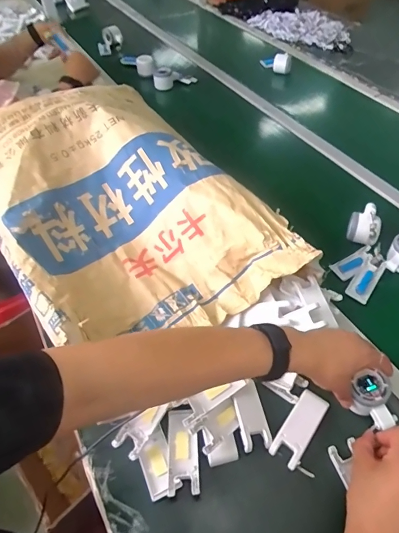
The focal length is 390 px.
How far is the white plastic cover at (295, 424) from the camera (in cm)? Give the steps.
Edges: (327, 402), (288, 468)
True size ≈ 10.4 cm
Apparent size = √((327 − 288)² + (468 − 402)²) = 77 px
Distance from the camera = focal length × true size / apparent size = 390 × 10.4 / 77 = 52.7 cm
